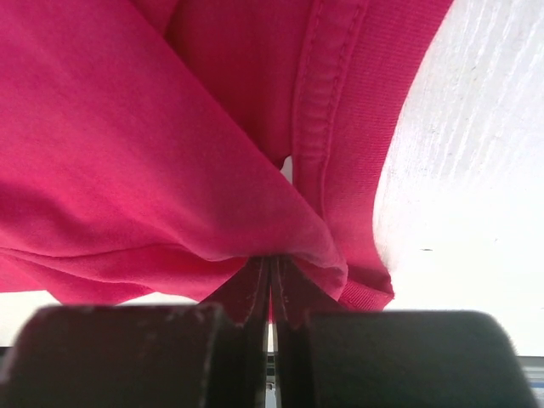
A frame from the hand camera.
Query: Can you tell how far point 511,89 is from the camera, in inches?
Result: 3.4 in.
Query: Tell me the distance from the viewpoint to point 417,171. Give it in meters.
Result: 0.110 m.
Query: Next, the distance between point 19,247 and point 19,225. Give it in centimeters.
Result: 1.5 cm.
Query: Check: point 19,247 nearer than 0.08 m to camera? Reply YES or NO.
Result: NO.
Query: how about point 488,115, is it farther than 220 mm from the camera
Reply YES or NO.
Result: NO.
